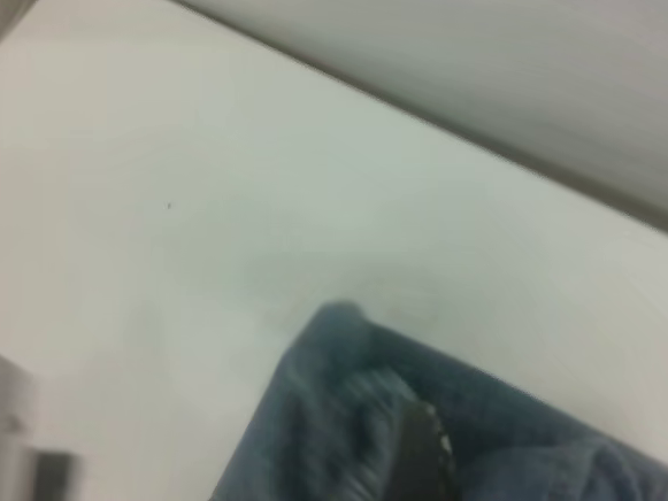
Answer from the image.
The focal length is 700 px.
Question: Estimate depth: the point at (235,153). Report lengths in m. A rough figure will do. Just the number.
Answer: 0.63

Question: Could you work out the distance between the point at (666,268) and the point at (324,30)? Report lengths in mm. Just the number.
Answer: 342

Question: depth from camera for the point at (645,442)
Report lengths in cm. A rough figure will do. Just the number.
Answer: 44

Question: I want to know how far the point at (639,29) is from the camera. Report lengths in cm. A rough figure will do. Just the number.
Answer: 43

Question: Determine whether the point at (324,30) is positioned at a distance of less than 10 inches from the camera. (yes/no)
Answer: No.

